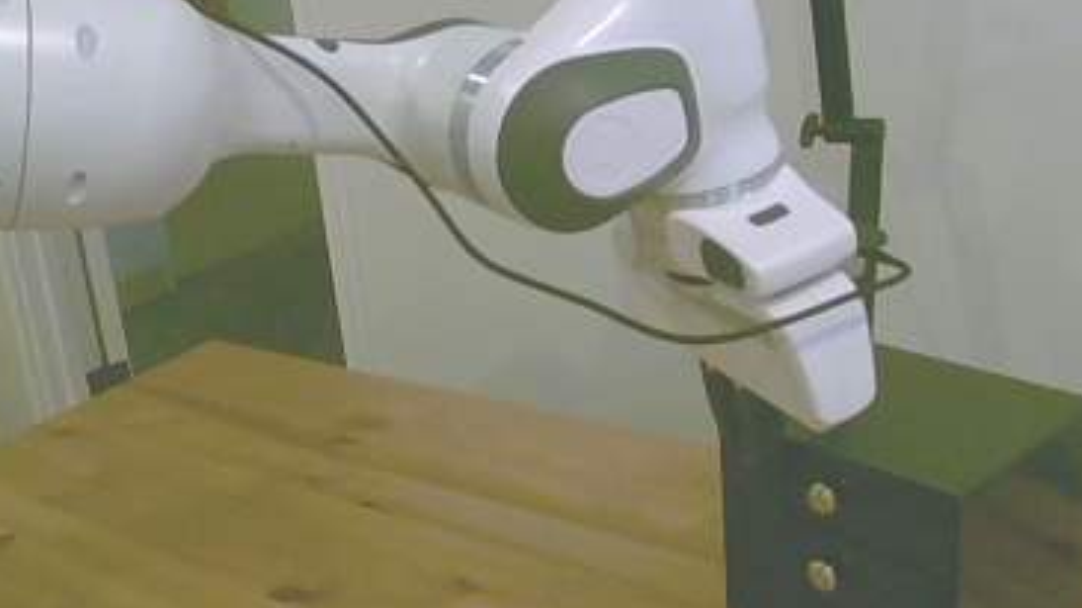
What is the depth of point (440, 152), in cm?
59.7
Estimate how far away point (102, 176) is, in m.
0.444
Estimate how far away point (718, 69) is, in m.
0.576
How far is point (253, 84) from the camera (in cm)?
57.6
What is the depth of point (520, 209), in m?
0.553
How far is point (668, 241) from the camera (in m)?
0.618
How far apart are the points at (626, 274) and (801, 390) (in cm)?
16.7
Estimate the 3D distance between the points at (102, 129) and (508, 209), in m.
0.208
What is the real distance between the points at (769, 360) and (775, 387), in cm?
1.6
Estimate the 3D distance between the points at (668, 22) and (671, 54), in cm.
1.8
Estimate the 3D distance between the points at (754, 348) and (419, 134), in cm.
21.1
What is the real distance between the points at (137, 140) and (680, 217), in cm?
29.6
